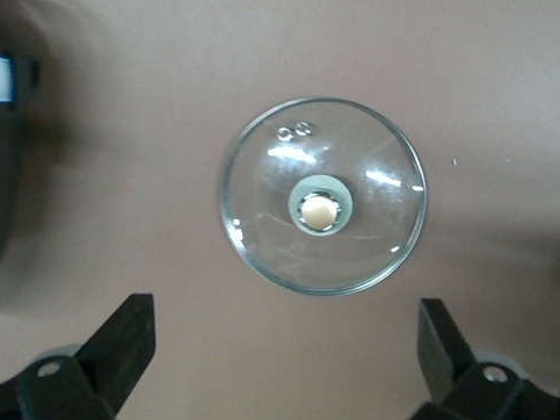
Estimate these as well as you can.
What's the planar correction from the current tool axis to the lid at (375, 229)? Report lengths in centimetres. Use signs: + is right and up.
[8.1, -6.2]
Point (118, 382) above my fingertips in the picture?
No
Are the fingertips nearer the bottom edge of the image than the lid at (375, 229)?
Yes
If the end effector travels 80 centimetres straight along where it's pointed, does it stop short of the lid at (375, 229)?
No
